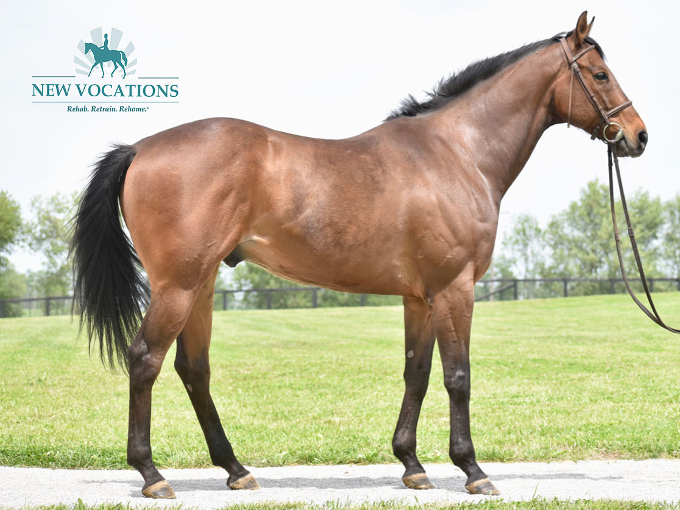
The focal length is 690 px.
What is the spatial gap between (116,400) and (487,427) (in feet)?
16.4

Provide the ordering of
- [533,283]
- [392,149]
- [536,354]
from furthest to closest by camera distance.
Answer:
[533,283], [536,354], [392,149]

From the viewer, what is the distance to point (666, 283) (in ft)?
175

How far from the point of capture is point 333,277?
4.69 m

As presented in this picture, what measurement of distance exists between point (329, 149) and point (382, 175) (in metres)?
0.41

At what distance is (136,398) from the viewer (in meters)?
4.36

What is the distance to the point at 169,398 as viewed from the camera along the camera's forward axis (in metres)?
9.60

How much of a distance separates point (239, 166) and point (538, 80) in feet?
7.77

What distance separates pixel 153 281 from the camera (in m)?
4.35

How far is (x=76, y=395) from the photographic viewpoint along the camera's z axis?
376 inches

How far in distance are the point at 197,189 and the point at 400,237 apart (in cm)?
137

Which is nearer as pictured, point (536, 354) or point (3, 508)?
point (3, 508)

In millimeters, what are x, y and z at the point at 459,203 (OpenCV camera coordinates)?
(821, -355, 4716)

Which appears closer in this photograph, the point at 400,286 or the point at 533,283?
the point at 400,286

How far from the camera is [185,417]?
26.8ft

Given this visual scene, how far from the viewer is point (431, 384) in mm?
11174

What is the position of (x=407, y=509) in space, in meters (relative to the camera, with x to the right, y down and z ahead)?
(0.39, 1.49, 4.02)

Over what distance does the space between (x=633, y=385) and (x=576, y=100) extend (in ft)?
21.6

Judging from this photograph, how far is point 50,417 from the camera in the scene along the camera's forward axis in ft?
26.0

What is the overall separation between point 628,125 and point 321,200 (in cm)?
233

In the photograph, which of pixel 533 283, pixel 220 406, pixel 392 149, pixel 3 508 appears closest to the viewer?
pixel 3 508

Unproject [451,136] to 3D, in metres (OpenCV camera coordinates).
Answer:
(0.81, -0.86, 5.03)
